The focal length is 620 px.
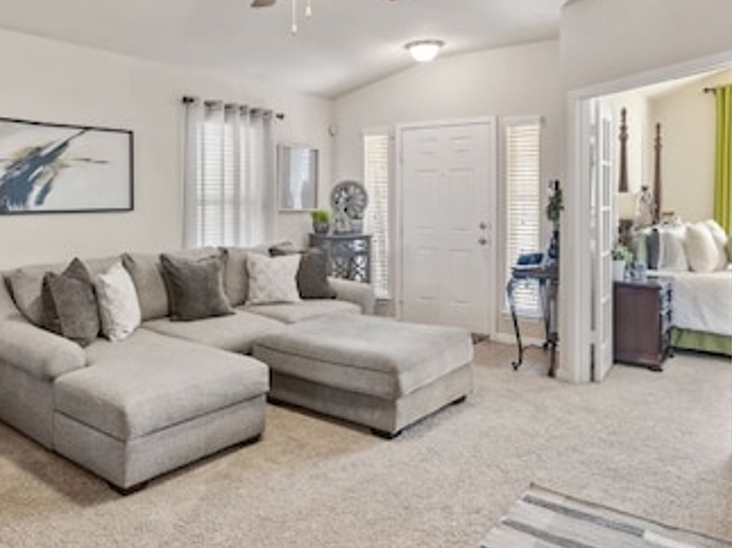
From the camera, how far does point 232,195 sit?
5243mm

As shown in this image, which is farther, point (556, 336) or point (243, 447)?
point (556, 336)

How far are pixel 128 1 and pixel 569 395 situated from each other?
12.4 feet

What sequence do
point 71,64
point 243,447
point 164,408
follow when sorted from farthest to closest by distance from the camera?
point 71,64
point 243,447
point 164,408

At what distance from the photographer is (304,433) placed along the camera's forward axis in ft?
11.6

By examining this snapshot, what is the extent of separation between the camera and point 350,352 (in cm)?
358

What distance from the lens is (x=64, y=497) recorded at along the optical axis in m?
2.65

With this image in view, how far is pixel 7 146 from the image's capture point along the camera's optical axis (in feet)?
11.8

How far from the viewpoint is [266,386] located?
3.31 meters

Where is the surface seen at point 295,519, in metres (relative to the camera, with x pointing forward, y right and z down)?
(2.64, -0.31, 1.00)

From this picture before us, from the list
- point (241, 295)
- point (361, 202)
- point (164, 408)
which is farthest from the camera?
point (361, 202)

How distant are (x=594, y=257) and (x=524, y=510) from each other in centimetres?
235

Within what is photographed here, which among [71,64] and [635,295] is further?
[635,295]

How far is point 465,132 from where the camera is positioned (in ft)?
19.2

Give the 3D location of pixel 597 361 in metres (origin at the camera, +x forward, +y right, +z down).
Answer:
(4.78, 1.56, 0.58)

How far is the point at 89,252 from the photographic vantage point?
13.8ft

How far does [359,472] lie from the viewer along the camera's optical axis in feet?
10.2

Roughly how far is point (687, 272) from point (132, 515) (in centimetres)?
489

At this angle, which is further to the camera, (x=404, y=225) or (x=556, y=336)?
(x=404, y=225)

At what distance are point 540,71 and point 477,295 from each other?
2036mm

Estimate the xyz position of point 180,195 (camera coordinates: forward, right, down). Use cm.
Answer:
(479, -150, -63)

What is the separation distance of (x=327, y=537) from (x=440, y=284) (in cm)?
389

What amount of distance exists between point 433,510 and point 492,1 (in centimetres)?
326
